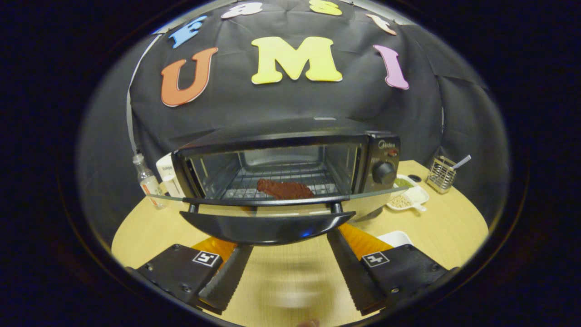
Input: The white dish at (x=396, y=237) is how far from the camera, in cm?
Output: 16.0 centimeters
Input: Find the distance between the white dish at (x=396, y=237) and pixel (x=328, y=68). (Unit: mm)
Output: 628 millimeters
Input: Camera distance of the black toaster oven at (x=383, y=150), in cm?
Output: 16.5 centimeters
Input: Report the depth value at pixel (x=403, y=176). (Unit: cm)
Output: 36.5 centimeters
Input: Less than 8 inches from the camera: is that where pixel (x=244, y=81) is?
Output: Nope
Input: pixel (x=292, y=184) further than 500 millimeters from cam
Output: Nope
